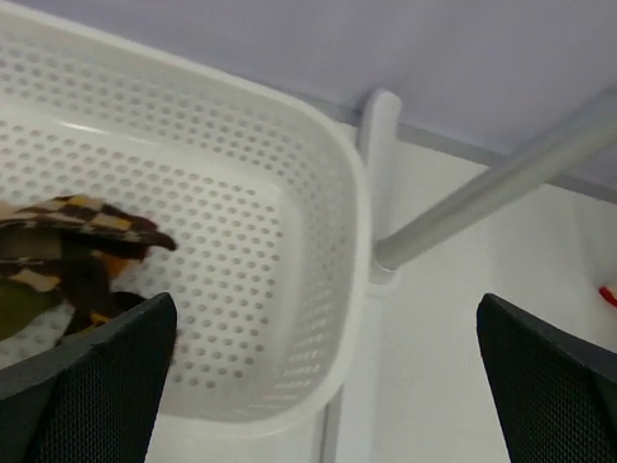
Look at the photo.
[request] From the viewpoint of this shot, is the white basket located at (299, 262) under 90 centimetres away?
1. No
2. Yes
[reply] 2
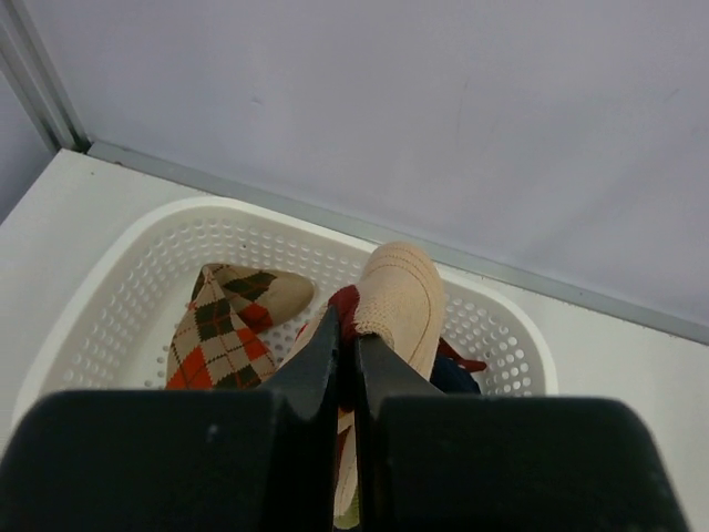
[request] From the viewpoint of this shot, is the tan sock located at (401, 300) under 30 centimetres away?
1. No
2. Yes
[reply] 2
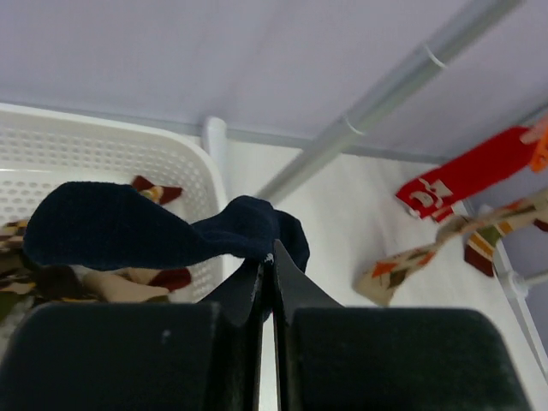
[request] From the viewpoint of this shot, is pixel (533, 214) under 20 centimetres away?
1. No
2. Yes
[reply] 1
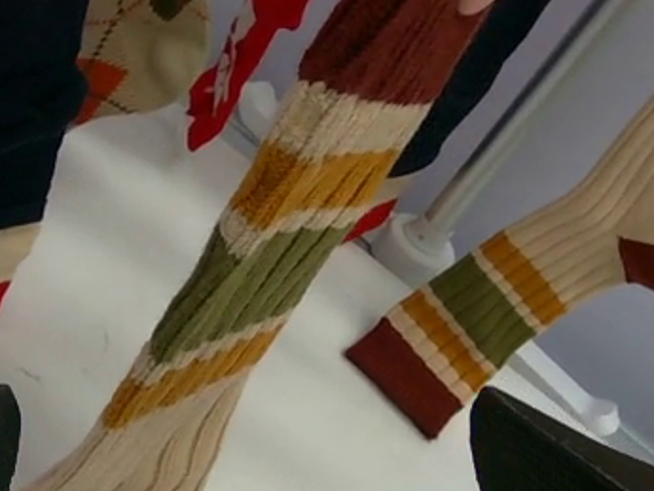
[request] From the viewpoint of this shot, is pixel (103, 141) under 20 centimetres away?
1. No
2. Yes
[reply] 1
